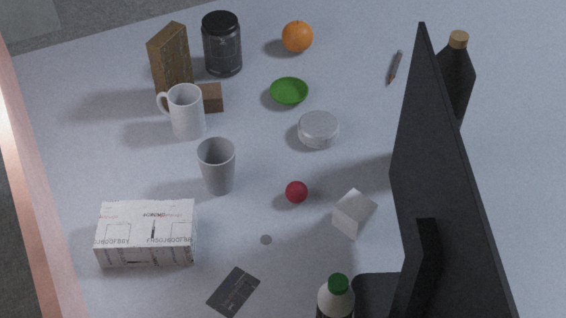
Q1. Going by depth from the camera, is the mug located at (x=186, y=116) the nearer one relative to the box located at (x=146, y=233)?
(A) No (B) Yes
A1. (A) No

Q2. What is the distance between point (x=167, y=21) and the mug located at (x=186, y=116), measured point to point?
(A) 1.76 m (B) 0.43 m (C) 0.69 m (D) 1.10 m
A2. (B) 0.43 m

Q3. Estimate the distance from the camera to the bowl located at (x=289, y=90).
(A) 1.35 m (B) 0.69 m (C) 0.18 m (D) 0.36 m
A3. (A) 1.35 m

